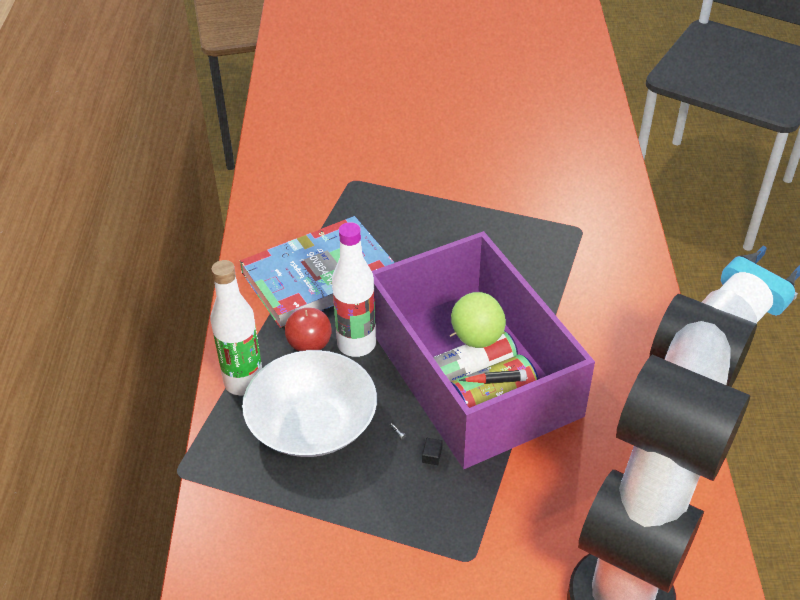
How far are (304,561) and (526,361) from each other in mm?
417

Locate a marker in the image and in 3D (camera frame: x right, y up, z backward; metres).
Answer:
[498,377], at (0.137, -0.108, -1.431)

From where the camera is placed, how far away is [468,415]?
133.9 cm

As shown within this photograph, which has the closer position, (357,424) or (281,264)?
(357,424)

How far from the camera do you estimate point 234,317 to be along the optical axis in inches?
55.60

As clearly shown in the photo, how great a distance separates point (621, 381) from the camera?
1530 millimetres

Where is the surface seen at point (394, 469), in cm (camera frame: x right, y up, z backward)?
(-0.8, -23.4, -142.3)

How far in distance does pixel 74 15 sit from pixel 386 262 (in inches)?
24.94

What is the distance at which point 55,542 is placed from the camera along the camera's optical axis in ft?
5.011

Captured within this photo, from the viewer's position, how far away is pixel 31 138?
4.746ft

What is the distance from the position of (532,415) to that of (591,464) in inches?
4.28

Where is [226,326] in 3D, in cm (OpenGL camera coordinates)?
(-23.8, -3.6, -141.7)

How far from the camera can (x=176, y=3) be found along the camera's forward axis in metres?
2.387

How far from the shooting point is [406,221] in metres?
1.787

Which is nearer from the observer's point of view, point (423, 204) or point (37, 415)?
point (37, 415)

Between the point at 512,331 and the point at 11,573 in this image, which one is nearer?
the point at 11,573

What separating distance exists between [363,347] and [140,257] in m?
0.680

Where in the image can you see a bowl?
(309, 403)

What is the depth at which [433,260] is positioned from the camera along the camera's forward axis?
156.3cm
